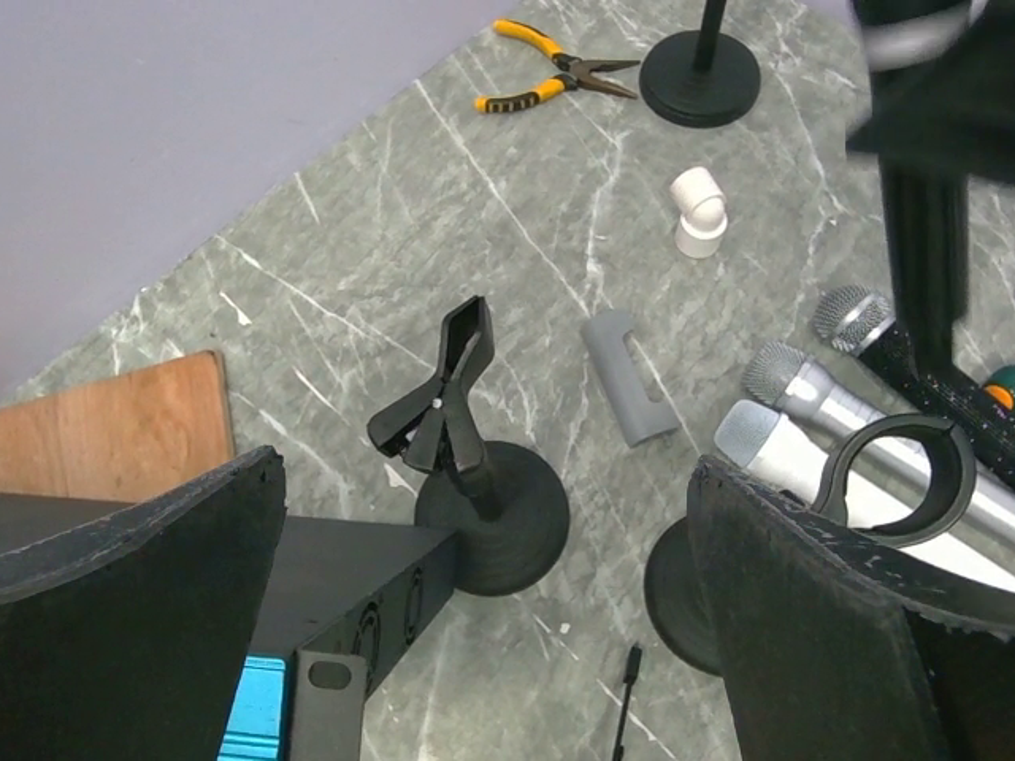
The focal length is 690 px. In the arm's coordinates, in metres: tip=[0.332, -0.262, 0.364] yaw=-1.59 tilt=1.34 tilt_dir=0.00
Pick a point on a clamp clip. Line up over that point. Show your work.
Clamp clip: at (443, 397)
Spot straight below the gripper: (538, 636)
Error right in the image ~ -0.032 m
Error up in the image ~ 0.070 m
Image right, in the arm's axes = (cos(yaw), sin(yaw)) = (cos(-1.59), sin(-1.59)) = (-0.019, -1.000)
Image up, in the arm's axes = (-sin(yaw), cos(yaw)) = (1.000, -0.019)
Move = error right * image right + error up * image up = -0.032 * (-0.019, -1.000) + 0.070 * (1.000, -0.019) = (0.071, 0.031) m
Goal = tip + move = (0.332, -0.262) + (0.071, 0.031) = (0.403, -0.231) m
Length of the move = sqrt(0.071**2 + 0.031**2) = 0.077 m
Lined up before moving (within 0.02 m)? 0.077 >= 0.02, so no
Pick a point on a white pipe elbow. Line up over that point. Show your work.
White pipe elbow: at (700, 210)
Spot straight below the gripper: (538, 636)
Error right in the image ~ 0.128 m
Error up in the image ~ 0.306 m
Image right, in the arm's axes = (cos(yaw), sin(yaw)) = (cos(-1.59), sin(-1.59)) = (-0.019, -1.000)
Image up, in the arm's axes = (-sin(yaw), cos(yaw)) = (1.000, -0.019)
Move = error right * image right + error up * image up = 0.128 * (-0.019, -1.000) + 0.306 * (1.000, -0.019) = (0.304, -0.134) m
Goal = tip + move = (0.332, -0.262) + (0.304, -0.134) = (0.636, -0.396) m
Length of the move = sqrt(0.304**2 + (-0.134)**2) = 0.332 m
Lined up before moving (within 0.02 m)? 0.332 >= 0.02, so no
